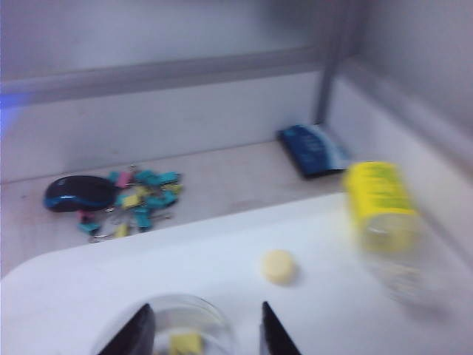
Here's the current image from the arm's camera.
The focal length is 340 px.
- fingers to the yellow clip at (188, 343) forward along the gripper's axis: 10.7 cm
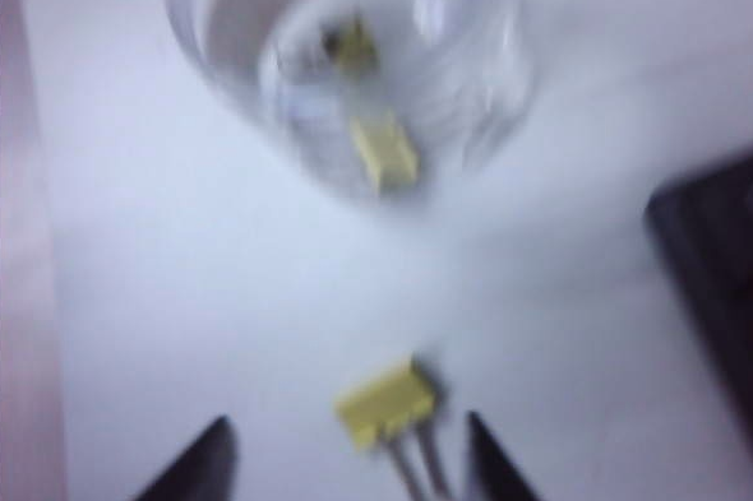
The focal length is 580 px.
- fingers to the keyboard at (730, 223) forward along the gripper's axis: 6.1 cm
